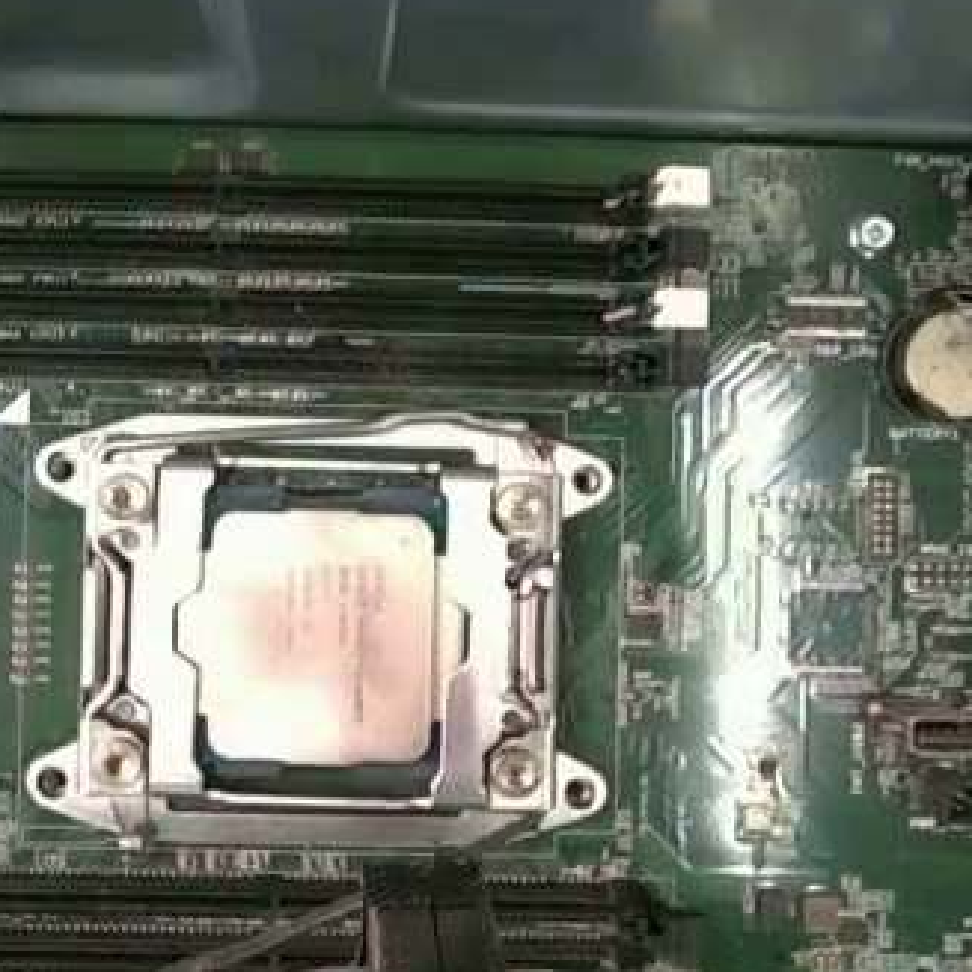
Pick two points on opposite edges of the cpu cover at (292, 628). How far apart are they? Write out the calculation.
Physical span ≈ 8.2 cm
Opposite edges: (84, 625), (557, 634)
Apparent span = √((557 - 84)² + (634 - 625)²) = 473 px
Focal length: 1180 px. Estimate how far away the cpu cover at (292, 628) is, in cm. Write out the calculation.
Depth = focal length × physical span / apparent span = 1180 × 8.2 / 473 = 20.5 cm
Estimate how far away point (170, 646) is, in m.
0.204
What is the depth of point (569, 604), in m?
0.212
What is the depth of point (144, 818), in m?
0.208
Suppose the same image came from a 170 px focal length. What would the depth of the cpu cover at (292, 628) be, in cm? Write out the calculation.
Depth = focal length × physical span / apparent span = 170 × 8.2 / 473 = 2.9 cm
